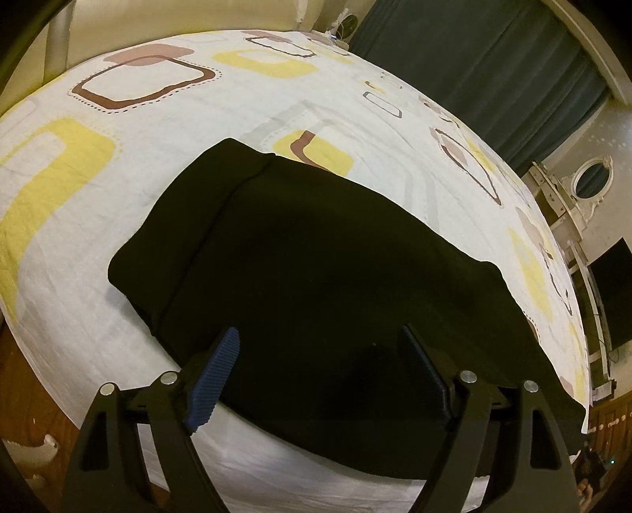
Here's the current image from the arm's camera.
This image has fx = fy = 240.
Which one is closer to the lens, point (256, 429) or point (490, 350), in this image?
=> Checking point (256, 429) against point (490, 350), the one with less depth is point (256, 429).
In this picture, how far from the camera is the bedsheet @ (166, 130)?
=> Looking through the camera, the bedsheet @ (166, 130) is about 18.2 centimeters away.
Depth reading at point (459, 253)?
=> Point (459, 253) sits 22.0 centimeters from the camera.
how much further back is point (430, 87) compared to point (164, 256)
=> Compared with point (164, 256), point (430, 87) is farther from the lens by 180.3 centimeters.
How far is point (223, 183) from me, looking through this camera?
=> The depth of point (223, 183) is 13.7 centimeters.
